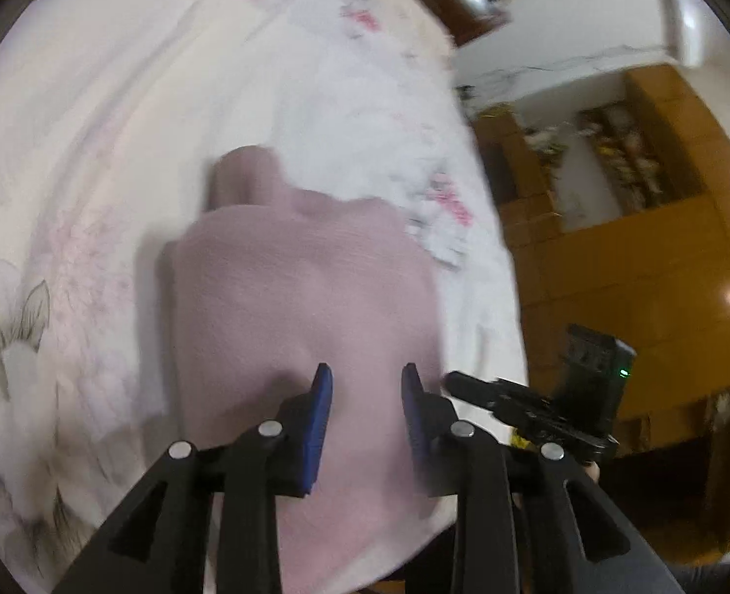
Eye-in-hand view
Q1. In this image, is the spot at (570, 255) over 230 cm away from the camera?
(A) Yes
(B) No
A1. (B)

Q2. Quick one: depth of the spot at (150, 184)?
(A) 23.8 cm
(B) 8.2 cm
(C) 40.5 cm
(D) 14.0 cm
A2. (D)

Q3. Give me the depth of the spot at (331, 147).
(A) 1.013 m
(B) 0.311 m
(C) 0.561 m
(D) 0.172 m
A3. (B)

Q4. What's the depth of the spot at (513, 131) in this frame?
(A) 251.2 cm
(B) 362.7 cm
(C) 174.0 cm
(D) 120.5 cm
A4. (C)

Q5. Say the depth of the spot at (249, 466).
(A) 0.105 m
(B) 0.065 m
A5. (B)

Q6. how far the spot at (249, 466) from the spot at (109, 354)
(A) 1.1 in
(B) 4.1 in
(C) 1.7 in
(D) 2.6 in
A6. (B)

